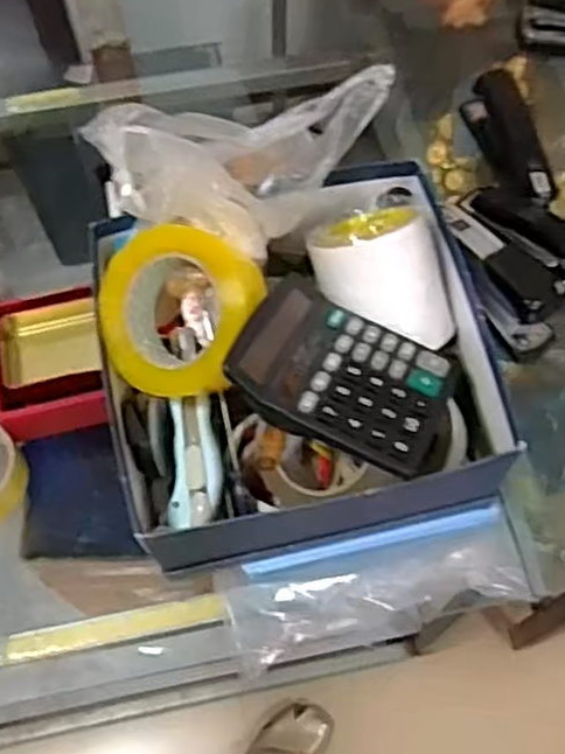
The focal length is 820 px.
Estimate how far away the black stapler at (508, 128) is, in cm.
75.4
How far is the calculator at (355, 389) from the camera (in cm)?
56.2
